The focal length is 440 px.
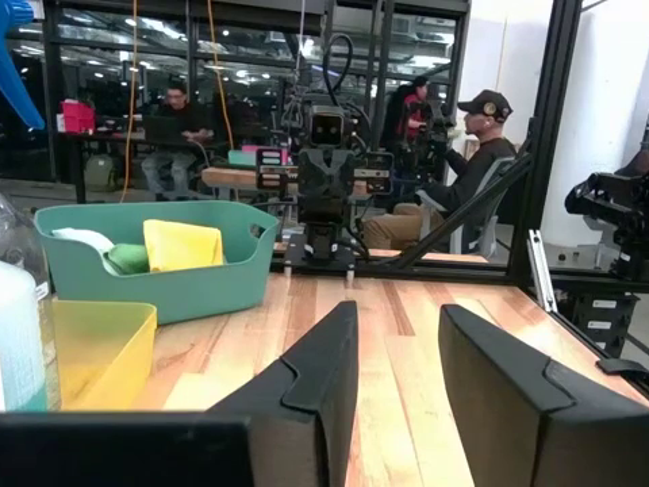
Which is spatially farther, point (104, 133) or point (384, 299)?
point (104, 133)

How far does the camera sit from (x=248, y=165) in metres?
2.332

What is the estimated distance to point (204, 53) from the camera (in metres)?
4.314

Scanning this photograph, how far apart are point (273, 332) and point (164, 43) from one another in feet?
14.754

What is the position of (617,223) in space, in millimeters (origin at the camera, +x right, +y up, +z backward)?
(602, 40, -847)

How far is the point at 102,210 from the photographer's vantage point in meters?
0.678

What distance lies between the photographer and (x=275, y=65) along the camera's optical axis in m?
4.329

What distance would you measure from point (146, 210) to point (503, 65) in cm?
429.5

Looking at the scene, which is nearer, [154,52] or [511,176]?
[511,176]

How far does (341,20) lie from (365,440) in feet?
14.099

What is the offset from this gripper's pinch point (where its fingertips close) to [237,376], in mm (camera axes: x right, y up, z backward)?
(-114, -126, -381)

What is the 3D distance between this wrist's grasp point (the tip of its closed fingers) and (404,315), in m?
0.579

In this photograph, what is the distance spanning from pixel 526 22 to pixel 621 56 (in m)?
0.908

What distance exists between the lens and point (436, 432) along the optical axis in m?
0.411

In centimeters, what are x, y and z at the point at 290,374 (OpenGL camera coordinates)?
(-0.5, -2.1, -7.0)

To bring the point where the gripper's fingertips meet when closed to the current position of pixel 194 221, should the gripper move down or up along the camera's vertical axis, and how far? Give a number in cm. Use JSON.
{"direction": "up", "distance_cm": 5.7}

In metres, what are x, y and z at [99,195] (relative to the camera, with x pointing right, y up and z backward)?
(-2.307, 0.493, -4.735)

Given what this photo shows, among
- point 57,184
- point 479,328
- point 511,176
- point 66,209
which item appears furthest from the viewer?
point 57,184

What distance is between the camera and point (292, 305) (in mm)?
689

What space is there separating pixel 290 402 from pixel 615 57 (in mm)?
4856

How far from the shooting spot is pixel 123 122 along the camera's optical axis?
4.493 meters

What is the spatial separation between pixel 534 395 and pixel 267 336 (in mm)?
543

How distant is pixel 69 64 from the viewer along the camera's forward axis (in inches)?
177.46

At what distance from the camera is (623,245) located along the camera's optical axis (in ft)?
2.798

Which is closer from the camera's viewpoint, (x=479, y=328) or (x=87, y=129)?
(x=479, y=328)

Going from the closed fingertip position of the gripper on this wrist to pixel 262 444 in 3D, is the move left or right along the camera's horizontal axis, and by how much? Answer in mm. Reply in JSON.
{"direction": "left", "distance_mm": 25}

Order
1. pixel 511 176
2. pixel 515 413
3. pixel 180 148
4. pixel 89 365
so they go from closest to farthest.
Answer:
pixel 515 413 < pixel 89 365 < pixel 511 176 < pixel 180 148
